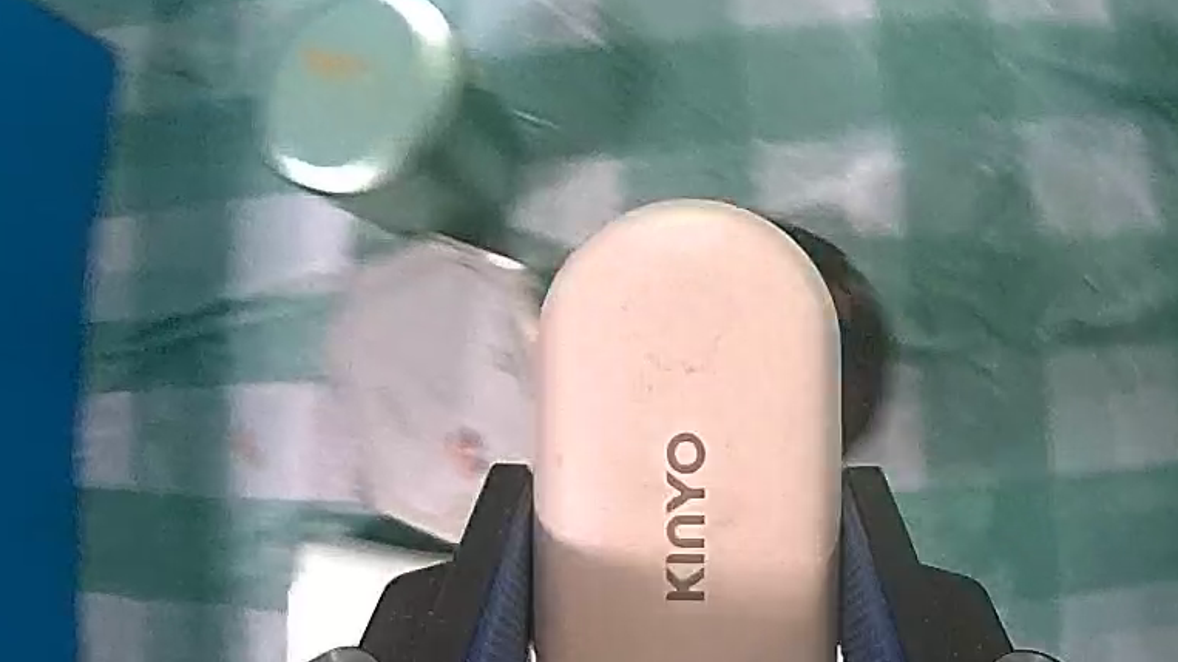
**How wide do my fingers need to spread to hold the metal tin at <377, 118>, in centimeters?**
I'd say 4.0 centimeters.

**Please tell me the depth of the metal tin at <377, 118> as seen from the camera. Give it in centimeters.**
Around 17.1 centimeters.

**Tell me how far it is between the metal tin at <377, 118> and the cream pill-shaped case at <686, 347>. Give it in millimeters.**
Somewhere around 99 millimeters.

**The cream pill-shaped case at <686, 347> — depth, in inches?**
Around 3.9 inches.

